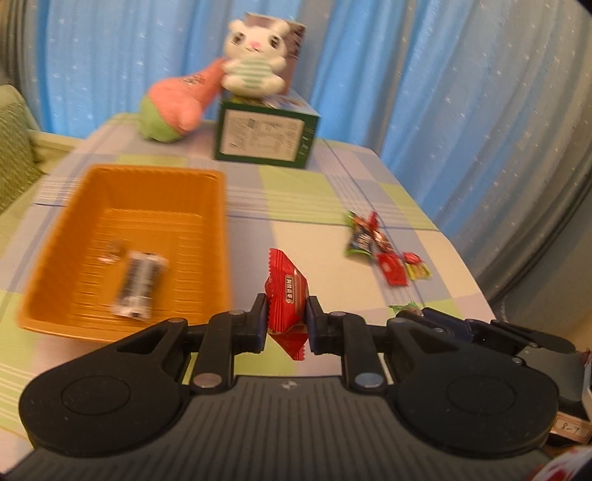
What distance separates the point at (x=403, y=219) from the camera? The point at (x=403, y=219) sits about 55.0 centimeters away.
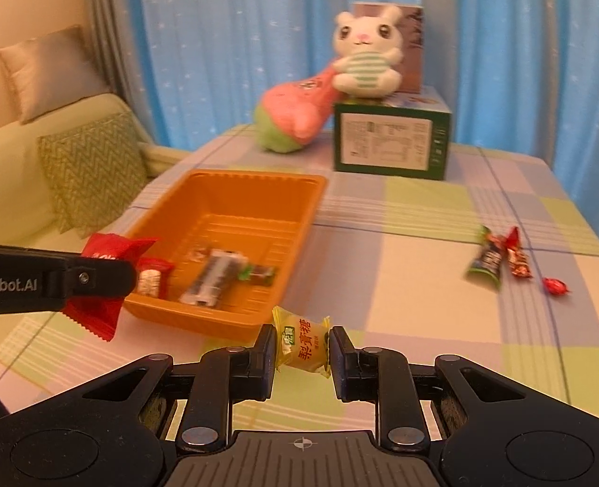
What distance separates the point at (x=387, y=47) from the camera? The point at (x=387, y=47) sits about 53.0 centimeters away.
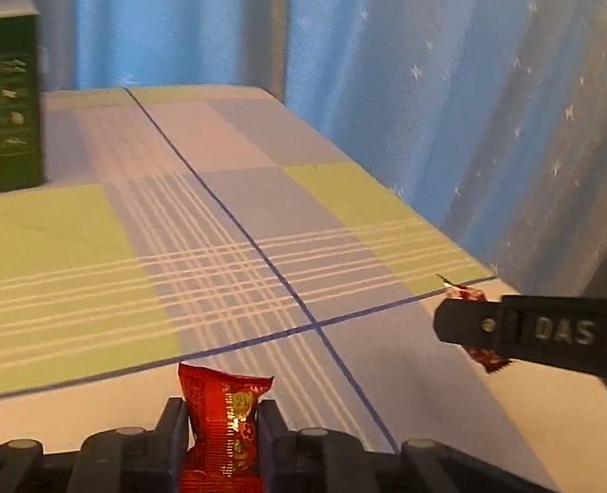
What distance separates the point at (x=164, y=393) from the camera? The point at (x=164, y=393) sits about 20.4 centimeters away.
